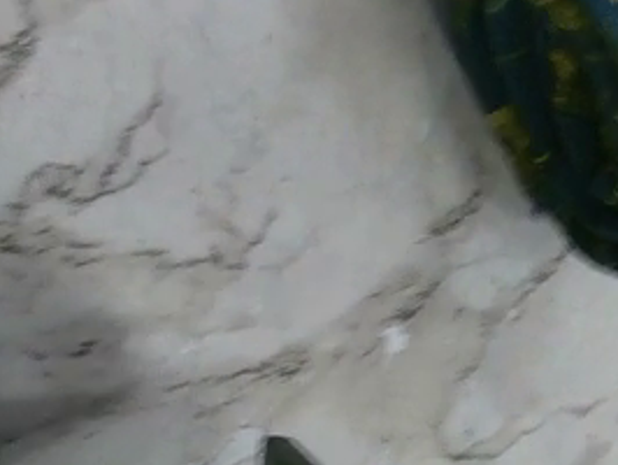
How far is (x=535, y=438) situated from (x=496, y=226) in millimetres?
61

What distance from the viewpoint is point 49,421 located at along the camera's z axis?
15.0 cm

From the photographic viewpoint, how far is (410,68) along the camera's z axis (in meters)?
0.181

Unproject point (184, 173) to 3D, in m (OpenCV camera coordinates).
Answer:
(-0.021, -0.010, 0.156)

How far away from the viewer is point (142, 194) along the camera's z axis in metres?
0.151

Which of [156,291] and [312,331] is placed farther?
[312,331]

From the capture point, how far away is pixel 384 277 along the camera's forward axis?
0.189 m

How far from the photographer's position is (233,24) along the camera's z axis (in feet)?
0.509

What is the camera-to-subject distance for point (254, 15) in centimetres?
15.7

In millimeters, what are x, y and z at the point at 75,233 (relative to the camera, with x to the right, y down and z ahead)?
(-38, 0, 145)

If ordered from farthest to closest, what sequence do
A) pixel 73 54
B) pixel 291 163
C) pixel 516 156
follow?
1. pixel 516 156
2. pixel 291 163
3. pixel 73 54

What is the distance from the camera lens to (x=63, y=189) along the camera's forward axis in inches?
5.61

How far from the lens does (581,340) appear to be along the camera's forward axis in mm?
235

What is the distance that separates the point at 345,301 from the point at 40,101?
7.5 cm

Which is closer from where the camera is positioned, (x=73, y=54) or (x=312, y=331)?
(x=73, y=54)

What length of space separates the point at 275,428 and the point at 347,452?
0.071ft

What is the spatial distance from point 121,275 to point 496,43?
0.077 m

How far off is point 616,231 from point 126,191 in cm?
9.1

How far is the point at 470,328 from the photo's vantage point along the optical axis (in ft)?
0.686

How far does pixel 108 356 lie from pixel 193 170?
35mm

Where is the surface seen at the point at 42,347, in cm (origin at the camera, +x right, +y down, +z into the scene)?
(-4.4, 1.9, 14.6)

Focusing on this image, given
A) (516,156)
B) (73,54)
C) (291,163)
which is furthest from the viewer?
(516,156)

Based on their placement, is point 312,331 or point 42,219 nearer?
point 42,219
